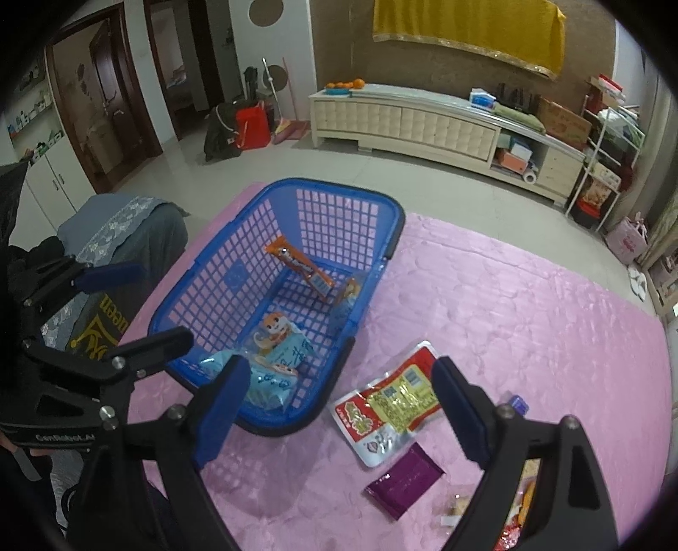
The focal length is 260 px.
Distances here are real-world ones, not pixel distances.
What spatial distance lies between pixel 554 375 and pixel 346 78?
187.6 cm

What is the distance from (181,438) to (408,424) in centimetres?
23.6

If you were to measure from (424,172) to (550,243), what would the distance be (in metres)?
0.77

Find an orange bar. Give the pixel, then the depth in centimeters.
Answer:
(299,263), 32.6 centimeters

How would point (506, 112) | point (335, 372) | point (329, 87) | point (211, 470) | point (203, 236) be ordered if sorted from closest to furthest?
point (335, 372) < point (211, 470) < point (203, 236) < point (506, 112) < point (329, 87)

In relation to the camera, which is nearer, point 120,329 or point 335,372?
point 335,372

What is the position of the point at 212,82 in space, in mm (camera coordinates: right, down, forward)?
(-1557, -2477, 2112)

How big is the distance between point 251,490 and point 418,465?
175mm

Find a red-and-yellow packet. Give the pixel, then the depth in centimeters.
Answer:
(390,403), 25.2 centimeters

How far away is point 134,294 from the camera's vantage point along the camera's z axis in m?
0.51

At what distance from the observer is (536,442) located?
0.05 meters

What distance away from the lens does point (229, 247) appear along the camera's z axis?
0.869ft

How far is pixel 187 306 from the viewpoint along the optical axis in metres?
0.22

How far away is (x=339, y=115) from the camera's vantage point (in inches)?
49.97

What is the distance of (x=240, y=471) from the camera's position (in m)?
0.21

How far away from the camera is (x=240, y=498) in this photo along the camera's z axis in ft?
0.62

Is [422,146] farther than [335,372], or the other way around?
[422,146]

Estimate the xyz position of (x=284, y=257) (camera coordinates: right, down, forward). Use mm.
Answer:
(-72, -38, 327)

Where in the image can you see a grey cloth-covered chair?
(123, 237)

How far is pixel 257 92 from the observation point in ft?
4.57

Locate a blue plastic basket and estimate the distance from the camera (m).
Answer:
(382, 212), 0.274 m

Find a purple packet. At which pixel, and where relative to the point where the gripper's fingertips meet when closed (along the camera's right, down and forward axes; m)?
(405, 479), offset (0.063, 0.156, 0.071)
